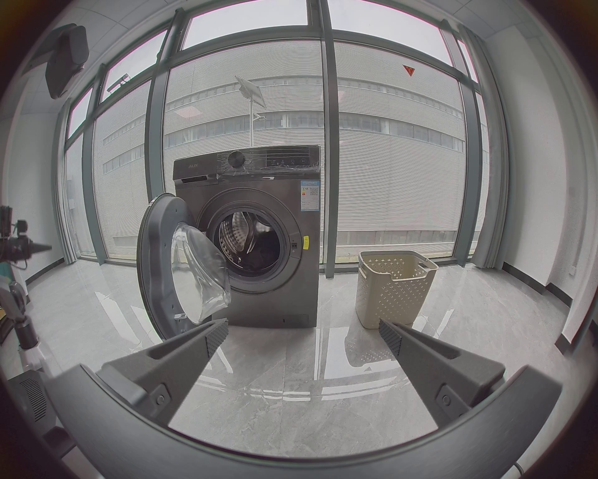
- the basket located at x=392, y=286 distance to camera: 0.642m
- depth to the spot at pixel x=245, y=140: 1.080m
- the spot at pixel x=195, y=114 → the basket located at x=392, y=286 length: 1.810m
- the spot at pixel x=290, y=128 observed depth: 1.058m
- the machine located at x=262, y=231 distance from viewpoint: 0.661m
